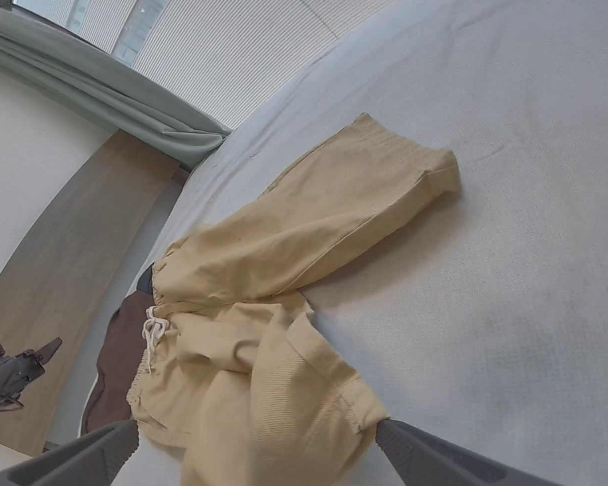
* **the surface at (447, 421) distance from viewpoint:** 102mm.
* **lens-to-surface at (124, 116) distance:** 1003mm.
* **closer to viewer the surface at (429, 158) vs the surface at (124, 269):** The surface at (429, 158).
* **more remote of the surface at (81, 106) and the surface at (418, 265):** The surface at (81, 106).
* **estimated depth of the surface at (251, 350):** 177mm.
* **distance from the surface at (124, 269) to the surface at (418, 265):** 1081mm.
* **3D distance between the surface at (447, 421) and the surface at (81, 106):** 1571mm.
